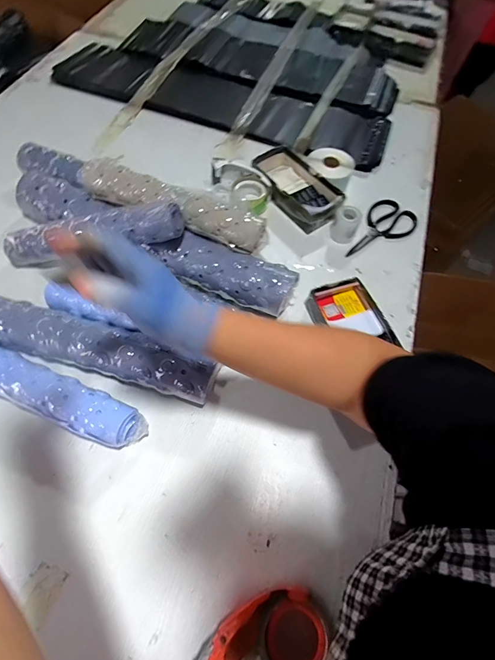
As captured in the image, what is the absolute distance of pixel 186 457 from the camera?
544mm

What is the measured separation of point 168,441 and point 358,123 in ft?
3.06

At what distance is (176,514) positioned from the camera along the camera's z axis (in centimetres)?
50.8

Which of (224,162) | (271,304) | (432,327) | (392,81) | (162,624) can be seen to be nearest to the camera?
(162,624)

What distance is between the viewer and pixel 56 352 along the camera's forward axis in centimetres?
57.0

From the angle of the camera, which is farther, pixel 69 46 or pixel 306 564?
pixel 69 46

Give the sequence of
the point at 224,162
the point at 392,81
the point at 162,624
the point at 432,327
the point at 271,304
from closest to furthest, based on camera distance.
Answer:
the point at 162,624, the point at 271,304, the point at 224,162, the point at 392,81, the point at 432,327

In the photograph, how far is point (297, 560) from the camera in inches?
19.18

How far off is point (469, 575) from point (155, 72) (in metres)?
1.27

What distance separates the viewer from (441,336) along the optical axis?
53.77 inches

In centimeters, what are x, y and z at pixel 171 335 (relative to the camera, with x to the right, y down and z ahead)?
(-6.9, 0.5, 31.1)

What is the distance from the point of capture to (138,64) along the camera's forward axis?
1050mm

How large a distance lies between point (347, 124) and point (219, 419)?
2.846 feet

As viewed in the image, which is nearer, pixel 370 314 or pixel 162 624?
pixel 162 624

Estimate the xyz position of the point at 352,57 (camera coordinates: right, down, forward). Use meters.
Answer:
(0.302, -0.782, 1.013)

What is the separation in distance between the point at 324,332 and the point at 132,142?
0.81 metres

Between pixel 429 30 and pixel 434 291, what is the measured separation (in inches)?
33.78

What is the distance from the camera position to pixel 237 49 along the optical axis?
1098 millimetres

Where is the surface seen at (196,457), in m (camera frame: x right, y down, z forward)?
(-0.082, 0.203, 0.543)

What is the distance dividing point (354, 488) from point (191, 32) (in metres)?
1.35

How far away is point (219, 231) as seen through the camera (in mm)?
624

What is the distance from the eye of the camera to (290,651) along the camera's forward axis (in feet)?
1.41

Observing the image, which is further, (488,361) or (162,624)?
(488,361)
